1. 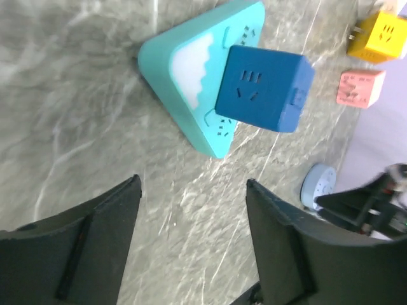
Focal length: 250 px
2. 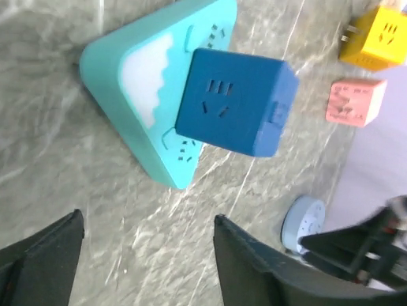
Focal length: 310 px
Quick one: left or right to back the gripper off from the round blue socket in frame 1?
left
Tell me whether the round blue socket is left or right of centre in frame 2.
right
